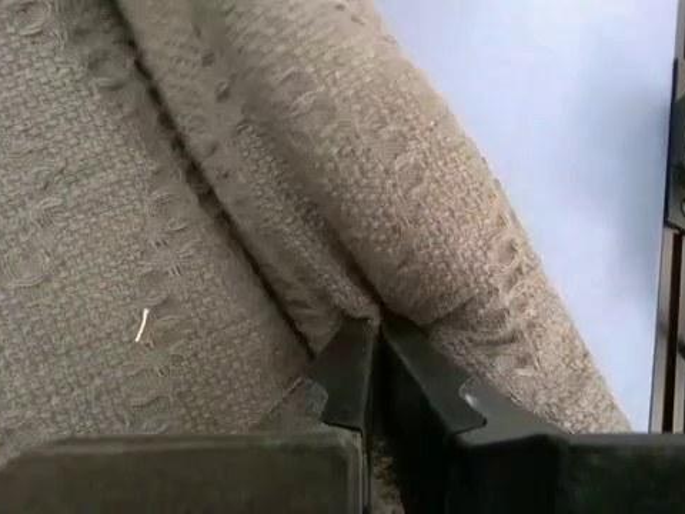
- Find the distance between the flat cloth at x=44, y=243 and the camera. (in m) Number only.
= 0.093
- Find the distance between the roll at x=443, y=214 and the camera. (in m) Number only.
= 0.095
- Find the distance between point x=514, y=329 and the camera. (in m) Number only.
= 0.100
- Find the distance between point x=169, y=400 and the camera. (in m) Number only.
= 0.100
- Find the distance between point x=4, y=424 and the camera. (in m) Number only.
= 0.088
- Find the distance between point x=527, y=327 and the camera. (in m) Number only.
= 0.102
